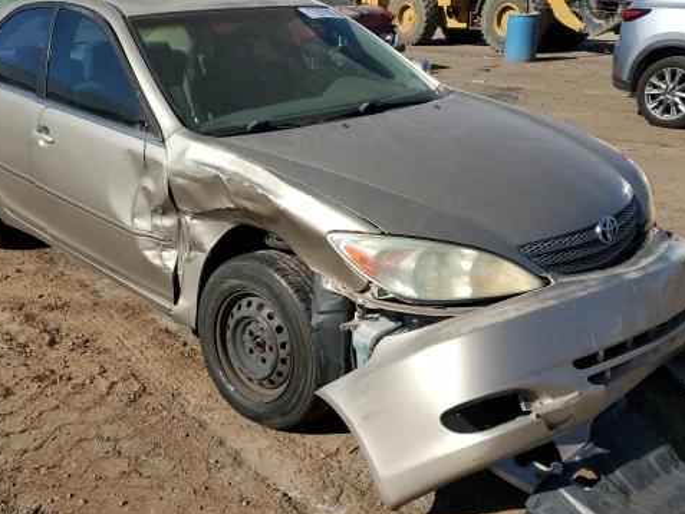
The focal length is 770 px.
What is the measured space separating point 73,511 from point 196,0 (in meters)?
2.46

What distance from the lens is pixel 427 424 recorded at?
2.21 m

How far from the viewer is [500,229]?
2544 mm

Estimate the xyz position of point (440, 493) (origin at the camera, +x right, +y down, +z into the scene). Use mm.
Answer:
(347, 841, 2728)

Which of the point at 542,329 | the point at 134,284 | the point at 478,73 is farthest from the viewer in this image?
the point at 478,73

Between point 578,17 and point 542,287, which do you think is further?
point 578,17

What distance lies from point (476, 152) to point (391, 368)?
110 cm

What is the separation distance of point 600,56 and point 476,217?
15.4 metres

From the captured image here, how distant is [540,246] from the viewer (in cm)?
254

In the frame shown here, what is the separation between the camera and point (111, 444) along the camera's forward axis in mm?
2984

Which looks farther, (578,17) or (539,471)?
(578,17)

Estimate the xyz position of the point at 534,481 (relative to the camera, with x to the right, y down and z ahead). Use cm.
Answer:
(63, 73, 252)

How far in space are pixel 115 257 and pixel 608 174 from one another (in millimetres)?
2171

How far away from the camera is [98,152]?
3404 mm

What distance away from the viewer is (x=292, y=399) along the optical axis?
2.83m

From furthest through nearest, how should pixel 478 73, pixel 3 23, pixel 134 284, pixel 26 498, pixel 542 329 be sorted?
pixel 478 73 → pixel 3 23 → pixel 134 284 → pixel 26 498 → pixel 542 329

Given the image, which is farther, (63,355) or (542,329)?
(63,355)

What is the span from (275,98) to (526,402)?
1801mm

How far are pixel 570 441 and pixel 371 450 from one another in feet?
2.27

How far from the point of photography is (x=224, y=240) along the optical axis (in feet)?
9.84

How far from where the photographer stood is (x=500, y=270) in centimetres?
244

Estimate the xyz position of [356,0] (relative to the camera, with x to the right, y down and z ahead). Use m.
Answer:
(0.43, -7.71, 23.39)

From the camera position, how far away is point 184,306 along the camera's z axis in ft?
10.5
